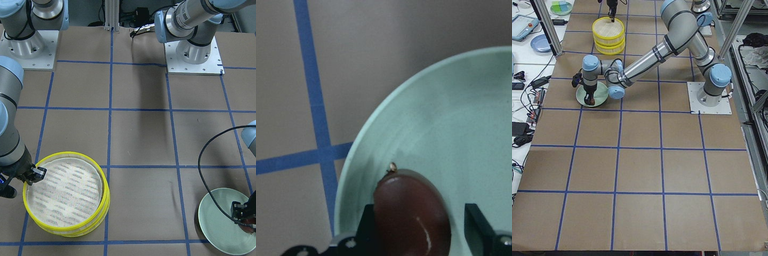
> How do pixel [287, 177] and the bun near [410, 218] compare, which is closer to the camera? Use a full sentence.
Of pixel [287, 177] and the bun near [410, 218], the shallower in depth is the bun near [410, 218].
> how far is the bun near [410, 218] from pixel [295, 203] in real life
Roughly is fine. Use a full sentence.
The estimated distance from the bun near [410, 218] to pixel [295, 203] is 9 cm.
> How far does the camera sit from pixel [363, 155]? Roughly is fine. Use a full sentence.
In camera coordinates, pixel [363, 155] has a depth of 15 cm.
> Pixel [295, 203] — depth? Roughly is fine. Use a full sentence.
Pixel [295, 203] has a depth from the camera of 18 cm.
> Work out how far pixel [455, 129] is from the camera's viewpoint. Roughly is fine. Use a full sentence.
Pixel [455, 129] sits 16 cm from the camera.
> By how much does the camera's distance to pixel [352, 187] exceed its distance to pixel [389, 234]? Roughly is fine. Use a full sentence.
In this image, pixel [352, 187] is behind pixel [389, 234] by roughly 2 cm.
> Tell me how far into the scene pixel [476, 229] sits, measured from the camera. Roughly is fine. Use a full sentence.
From the viewpoint of this photo, pixel [476, 229] is 13 cm away.
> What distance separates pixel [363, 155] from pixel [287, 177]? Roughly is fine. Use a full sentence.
The distance separating pixel [363, 155] and pixel [287, 177] is roughly 6 cm.
